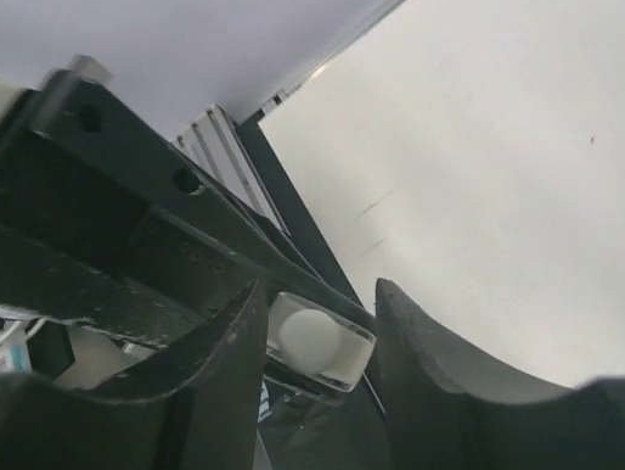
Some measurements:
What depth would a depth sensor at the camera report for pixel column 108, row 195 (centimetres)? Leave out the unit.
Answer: 15.8
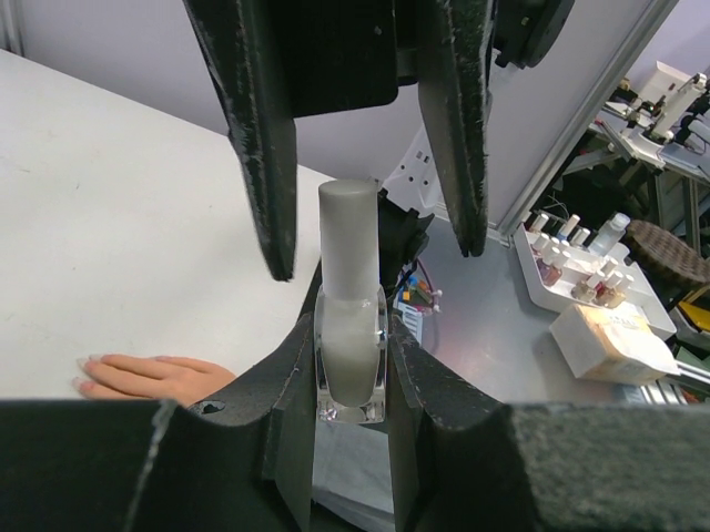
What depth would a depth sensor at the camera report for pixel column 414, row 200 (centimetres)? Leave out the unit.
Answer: 51.5
